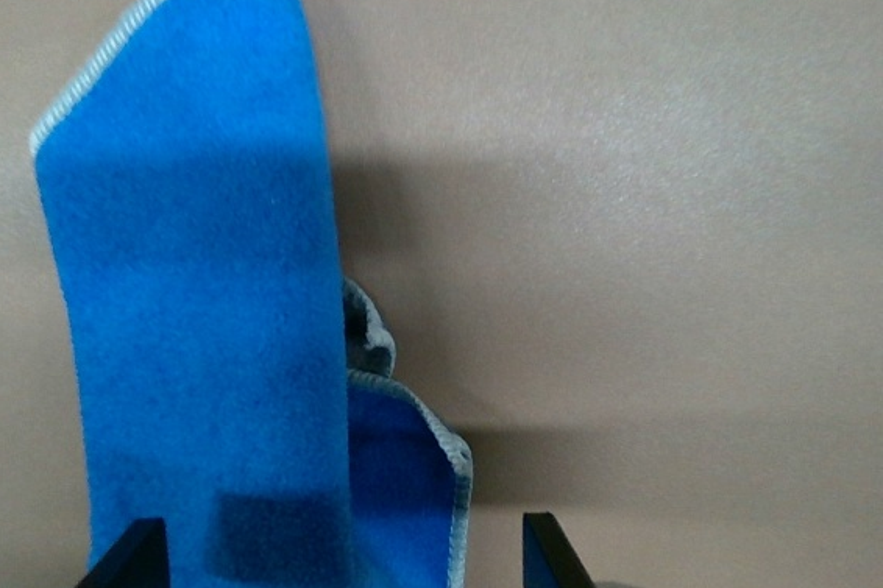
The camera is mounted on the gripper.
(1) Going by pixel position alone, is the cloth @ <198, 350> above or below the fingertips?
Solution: above
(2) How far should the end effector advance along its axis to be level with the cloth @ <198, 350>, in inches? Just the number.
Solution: 0.6
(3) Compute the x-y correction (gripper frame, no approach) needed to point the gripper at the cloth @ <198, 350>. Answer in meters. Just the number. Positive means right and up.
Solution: [-0.043, 0.045]
